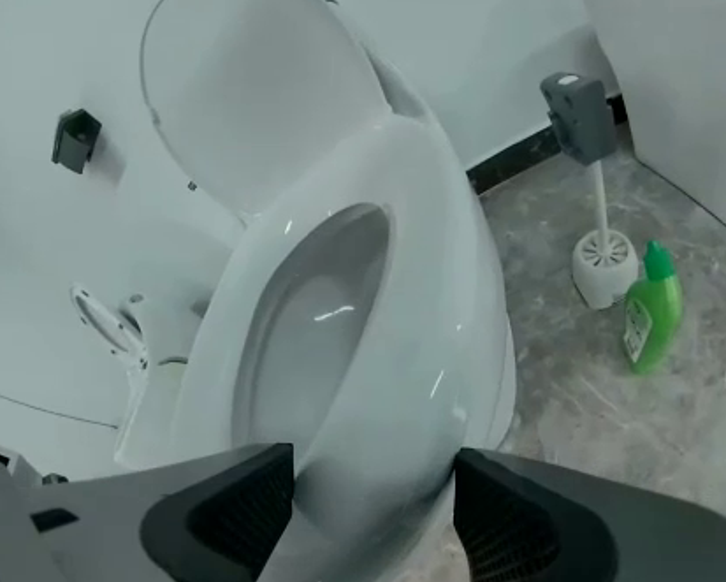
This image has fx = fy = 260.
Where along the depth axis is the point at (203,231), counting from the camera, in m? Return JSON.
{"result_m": 0.903}

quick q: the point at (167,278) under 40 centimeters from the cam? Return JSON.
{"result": false}

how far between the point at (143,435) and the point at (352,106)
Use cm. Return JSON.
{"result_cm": 105.5}

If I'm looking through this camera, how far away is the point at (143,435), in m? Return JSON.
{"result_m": 0.647}

